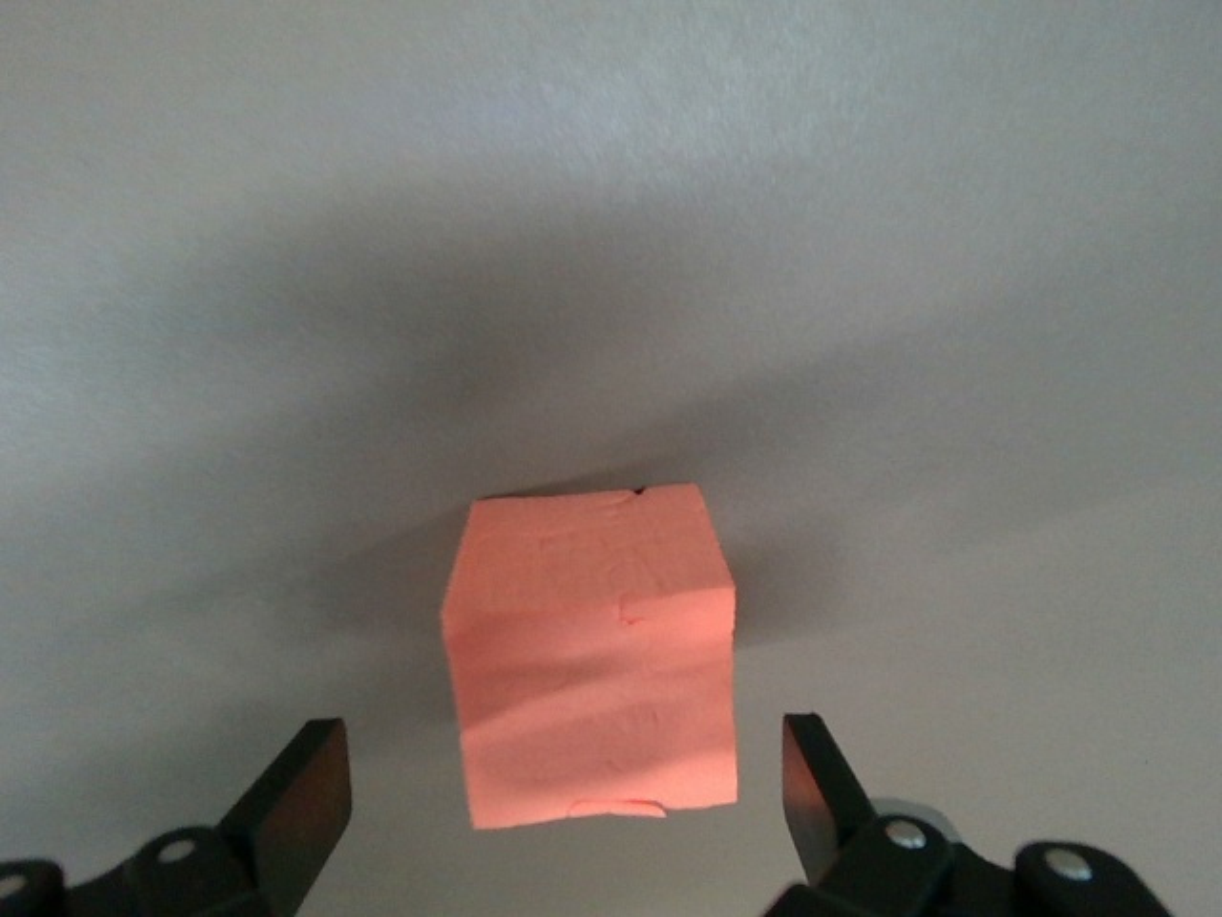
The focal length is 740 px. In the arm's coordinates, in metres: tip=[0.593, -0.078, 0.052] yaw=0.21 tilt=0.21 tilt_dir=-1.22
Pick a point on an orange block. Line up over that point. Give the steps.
Orange block: at (587, 616)
Going straight down, the gripper lands at: (567, 723)
Error right in the image ≈ 0.005 m
Error up in the image ≈ 0.027 m
Image right, in the arm's axes = (cos(yaw), sin(yaw)) = (cos(0.21), sin(0.21)) = (0.978, 0.208)
Image up, in the arm's axes = (-sin(yaw), cos(yaw)) = (-0.208, 0.978)
Move = error right · image right + error up · image up = 0.005 · (0.978, 0.208) + 0.027 · (-0.208, 0.978) = (-0.001, 0.027) m
Target = tip + move = (0.593, -0.078) + (-0.001, 0.027) = (0.592, -0.051) m
Length of the move = √((-0.001)² + 0.027²) = 0.027 m
Lined up already (within 0.02 m)? 0.027 ≥ 0.02, so no
